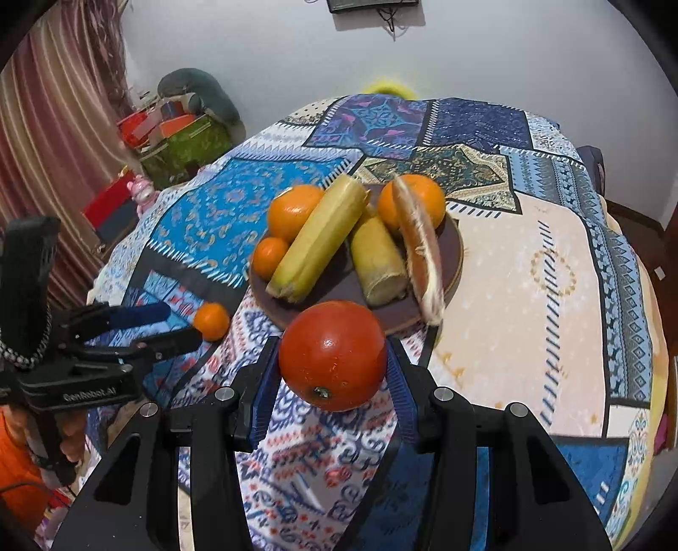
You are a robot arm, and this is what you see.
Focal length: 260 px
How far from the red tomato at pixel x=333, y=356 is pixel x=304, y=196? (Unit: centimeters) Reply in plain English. The direct distance between pixel x=304, y=196 and the red tomato at pixel x=333, y=356 works out to 17.1 cm.
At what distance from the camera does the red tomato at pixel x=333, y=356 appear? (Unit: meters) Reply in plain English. Measured from the camera, the red tomato at pixel x=333, y=356 is 0.094 m away.
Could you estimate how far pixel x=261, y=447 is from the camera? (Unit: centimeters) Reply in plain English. The range from the camera to pixel x=261, y=447 is 14.8 cm.
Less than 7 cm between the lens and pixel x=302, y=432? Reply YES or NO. NO.
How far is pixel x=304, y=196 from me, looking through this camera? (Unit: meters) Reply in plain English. From where the picture was taken, pixel x=304, y=196 is about 0.227 m away.
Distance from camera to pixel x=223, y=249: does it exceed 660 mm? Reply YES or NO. NO.
